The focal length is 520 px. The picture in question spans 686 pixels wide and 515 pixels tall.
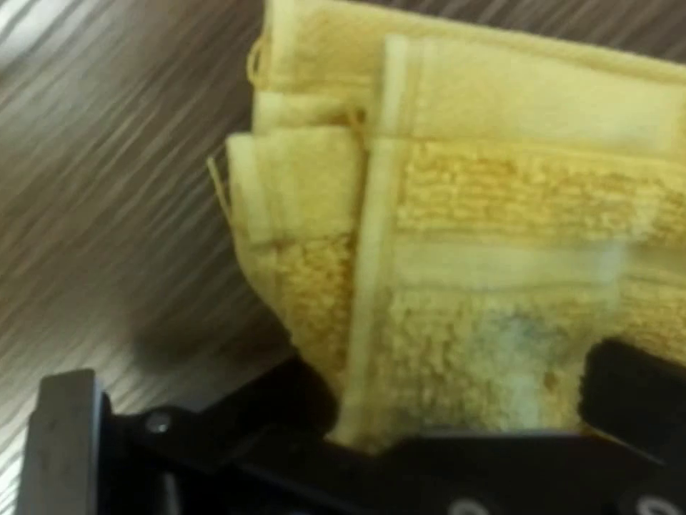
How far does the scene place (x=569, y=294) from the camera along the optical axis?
4.75 inches

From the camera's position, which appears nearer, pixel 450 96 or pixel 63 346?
pixel 450 96

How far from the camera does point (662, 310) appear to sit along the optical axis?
0.123m

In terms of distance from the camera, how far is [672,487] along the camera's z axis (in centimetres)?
7.1

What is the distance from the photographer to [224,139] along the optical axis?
0.387 ft

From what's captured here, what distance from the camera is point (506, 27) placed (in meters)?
0.114

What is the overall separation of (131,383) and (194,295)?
3.0 cm

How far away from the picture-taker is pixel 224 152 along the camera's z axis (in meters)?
0.119

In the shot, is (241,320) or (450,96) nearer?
(450,96)

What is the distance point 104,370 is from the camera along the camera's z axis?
0.445 feet

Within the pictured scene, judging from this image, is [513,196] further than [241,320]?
No

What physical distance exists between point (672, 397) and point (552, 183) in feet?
0.163

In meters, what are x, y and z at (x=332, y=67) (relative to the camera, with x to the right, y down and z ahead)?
(-0.002, -0.041, 0.114)

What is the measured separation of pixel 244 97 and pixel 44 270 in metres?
0.062

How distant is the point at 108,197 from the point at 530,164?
94 mm

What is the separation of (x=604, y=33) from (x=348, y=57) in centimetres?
5.7

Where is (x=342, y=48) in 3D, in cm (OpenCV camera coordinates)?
(0.0, -4.5, 11.3)

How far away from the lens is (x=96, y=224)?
122mm

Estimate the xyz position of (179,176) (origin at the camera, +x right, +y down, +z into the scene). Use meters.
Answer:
(-0.037, -0.018, 0.120)

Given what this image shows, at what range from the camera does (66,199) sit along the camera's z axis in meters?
0.119
